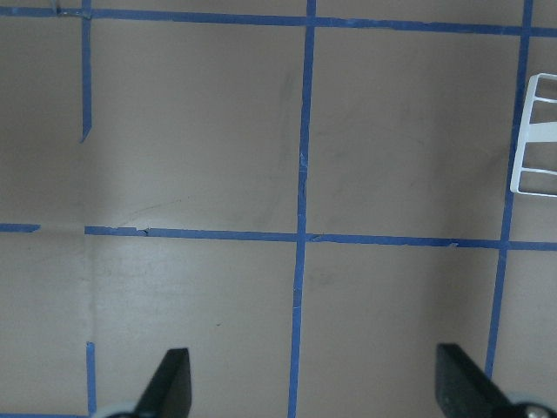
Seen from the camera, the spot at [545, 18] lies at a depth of 17.2 in.
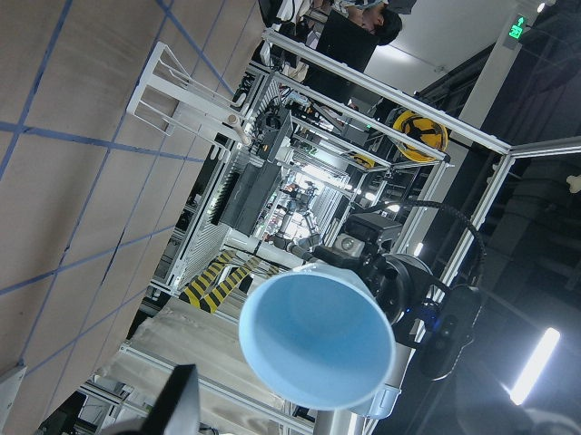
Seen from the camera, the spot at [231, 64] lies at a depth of 47.1 in.
